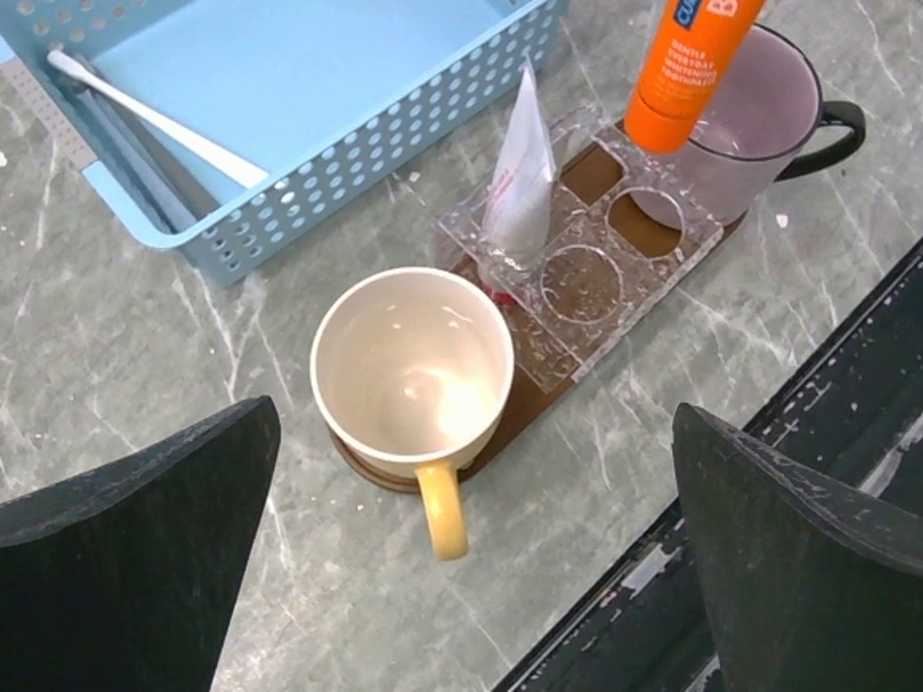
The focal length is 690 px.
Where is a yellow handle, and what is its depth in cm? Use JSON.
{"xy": [439, 488], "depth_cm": 26.5}
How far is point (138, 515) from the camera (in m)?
0.093
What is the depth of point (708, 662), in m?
0.365
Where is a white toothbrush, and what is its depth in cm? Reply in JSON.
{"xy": [190, 141], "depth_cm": 42.4}
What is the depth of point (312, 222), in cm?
41.7
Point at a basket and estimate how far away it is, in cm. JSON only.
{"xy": [321, 53], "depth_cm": 46.7}
